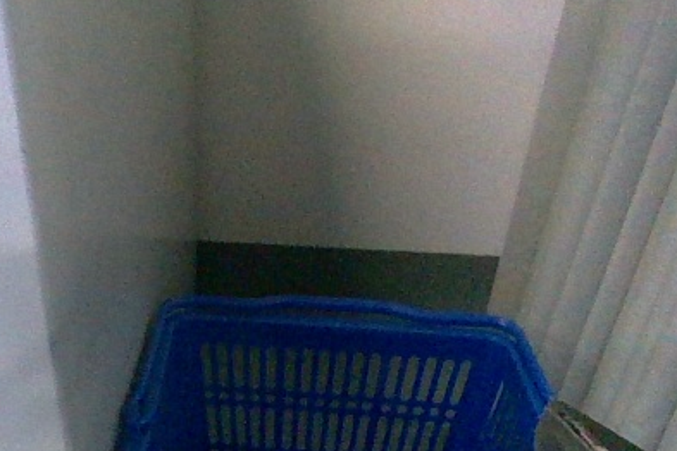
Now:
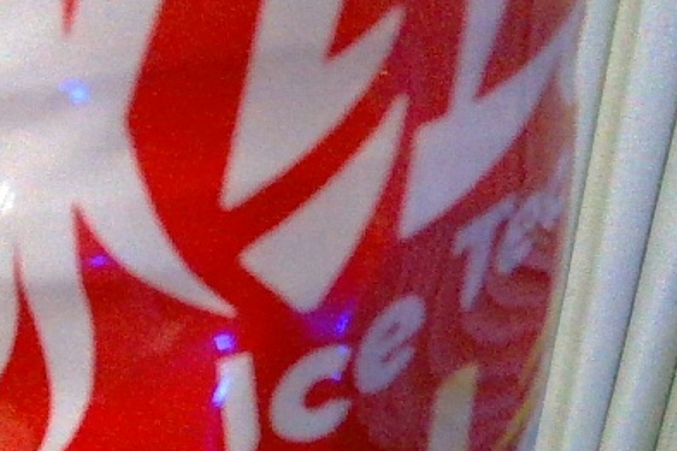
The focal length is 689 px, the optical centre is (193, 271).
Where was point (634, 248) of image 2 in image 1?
out of view
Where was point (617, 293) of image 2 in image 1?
out of view
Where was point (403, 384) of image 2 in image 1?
moved
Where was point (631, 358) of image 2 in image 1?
out of view
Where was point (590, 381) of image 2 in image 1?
out of view
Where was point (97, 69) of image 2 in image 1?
out of view
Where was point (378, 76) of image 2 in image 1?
out of view
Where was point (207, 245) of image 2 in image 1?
out of view
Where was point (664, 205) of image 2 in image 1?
out of view
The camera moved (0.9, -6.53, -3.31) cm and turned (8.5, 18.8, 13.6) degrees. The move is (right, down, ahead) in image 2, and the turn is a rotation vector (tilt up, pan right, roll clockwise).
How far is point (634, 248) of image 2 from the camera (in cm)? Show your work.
In image 1: out of view, so can't triangulate
Depth ≈ 38.6 cm
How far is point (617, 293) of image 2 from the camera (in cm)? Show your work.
In image 1: out of view, so can't triangulate
Depth ≈ 40.1 cm
